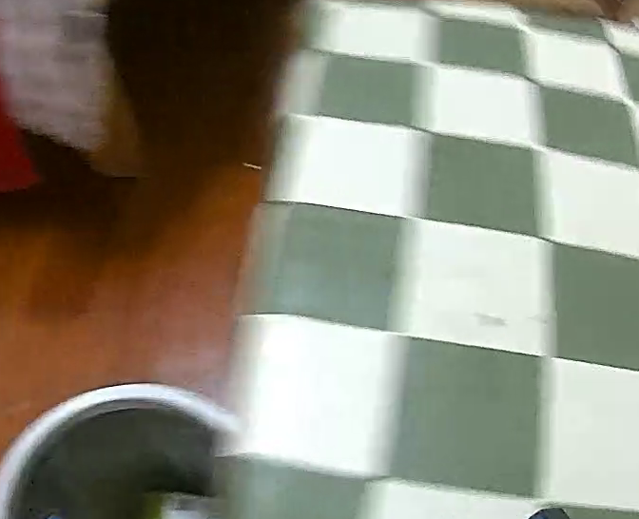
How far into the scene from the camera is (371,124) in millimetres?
370

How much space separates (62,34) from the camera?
617 millimetres

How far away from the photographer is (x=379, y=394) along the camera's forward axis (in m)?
0.268

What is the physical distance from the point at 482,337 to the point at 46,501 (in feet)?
1.276

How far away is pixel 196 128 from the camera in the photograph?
39.02 inches

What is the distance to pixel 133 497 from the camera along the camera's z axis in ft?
1.809

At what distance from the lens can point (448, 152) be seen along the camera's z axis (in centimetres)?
35.4

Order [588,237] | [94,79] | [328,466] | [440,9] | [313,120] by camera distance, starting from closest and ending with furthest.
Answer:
[328,466] → [588,237] → [313,120] → [440,9] → [94,79]

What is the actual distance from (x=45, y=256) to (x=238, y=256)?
31.8 cm

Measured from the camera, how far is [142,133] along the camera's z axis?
3.261 feet

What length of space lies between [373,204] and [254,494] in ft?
0.565

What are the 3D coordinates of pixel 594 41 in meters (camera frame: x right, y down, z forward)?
(0.229, -0.190, 0.427)

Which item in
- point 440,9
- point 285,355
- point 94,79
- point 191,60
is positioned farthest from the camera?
point 191,60

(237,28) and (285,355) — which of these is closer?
(285,355)

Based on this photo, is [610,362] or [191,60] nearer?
[610,362]

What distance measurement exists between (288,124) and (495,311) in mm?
179

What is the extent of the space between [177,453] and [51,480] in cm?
12.6

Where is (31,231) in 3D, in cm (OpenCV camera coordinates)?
(-47.3, -5.9, 88.5)

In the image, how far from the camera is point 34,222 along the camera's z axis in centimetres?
89.5

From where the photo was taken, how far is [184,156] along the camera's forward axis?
0.953 m

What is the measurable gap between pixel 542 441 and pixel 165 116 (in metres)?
0.921

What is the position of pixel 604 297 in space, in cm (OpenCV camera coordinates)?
(15.6, 1.7, 29.3)

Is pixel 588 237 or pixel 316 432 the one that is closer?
pixel 316 432
